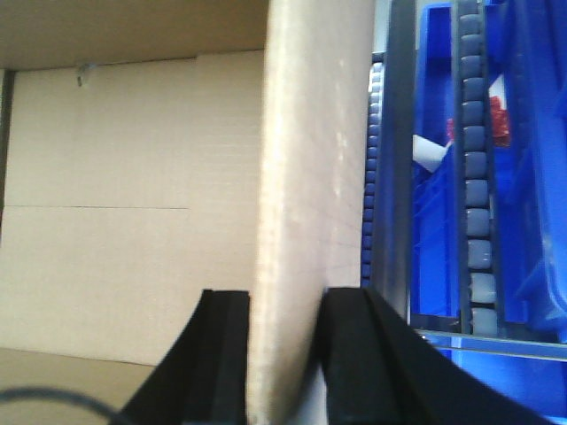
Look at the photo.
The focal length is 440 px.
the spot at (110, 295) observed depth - 37.1 centimetres
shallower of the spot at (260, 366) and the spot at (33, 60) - the spot at (260, 366)
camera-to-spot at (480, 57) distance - 57.1 centimetres
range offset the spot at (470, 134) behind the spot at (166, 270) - 15.6 centimetres
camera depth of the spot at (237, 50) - 35.9 centimetres
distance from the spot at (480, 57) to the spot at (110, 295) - 51.6 centimetres
